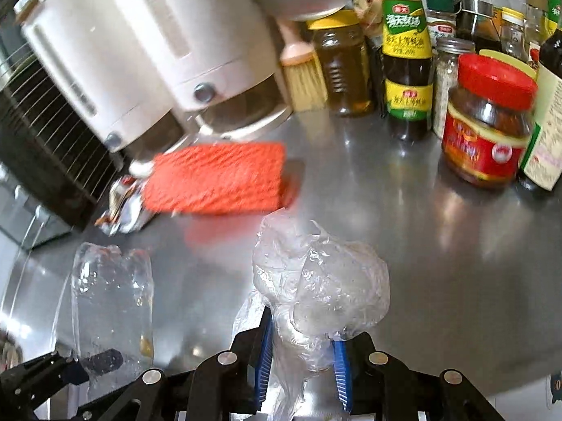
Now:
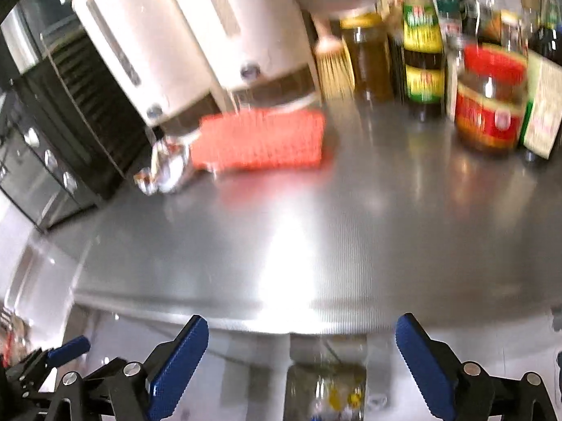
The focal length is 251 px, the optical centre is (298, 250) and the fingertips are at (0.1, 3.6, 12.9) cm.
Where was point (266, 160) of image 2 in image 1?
[220, 205]
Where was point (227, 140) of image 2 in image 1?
[178, 183]
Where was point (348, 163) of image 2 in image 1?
[317, 197]
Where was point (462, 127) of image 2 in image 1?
[452, 155]
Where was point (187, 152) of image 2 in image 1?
[142, 193]
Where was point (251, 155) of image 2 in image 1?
[203, 200]
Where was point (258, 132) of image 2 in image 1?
[209, 174]
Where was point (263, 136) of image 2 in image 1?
[215, 177]
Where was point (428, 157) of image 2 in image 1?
[409, 187]
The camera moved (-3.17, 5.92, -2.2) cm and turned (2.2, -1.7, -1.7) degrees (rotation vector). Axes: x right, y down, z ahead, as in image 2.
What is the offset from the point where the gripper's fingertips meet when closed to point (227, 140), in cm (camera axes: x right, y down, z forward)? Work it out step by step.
Same point in image 1: (178, 183)
Lens distortion: too large to triangulate
Depth by eye ≈ 25.1 cm
Right of the camera ≈ -7.9 cm
Down from the camera ≈ -12.2 cm
From the fingertips = (right, down, depth) − fingertips = (-7.9, -12.2, 25.1) − (0.1, 3.6, 12.9) = (-8.0, -15.8, 12.2) cm
If I closed now, would that point be between the fingertips? no
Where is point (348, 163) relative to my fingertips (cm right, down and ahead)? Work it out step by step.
Same point in image 1: (317, 197)
Lens distortion: too large to triangulate
Depth by eye ≈ 24.7 cm
Right of the camera ≈ 5.2 cm
Down from the camera ≈ -9.1 cm
From the fingertips = (right, down, depth) − fingertips = (5.2, -9.1, 24.7) − (0.1, 3.6, 12.9) = (5.1, -12.7, 11.8) cm
If I closed now, would that point be between the fingertips? no
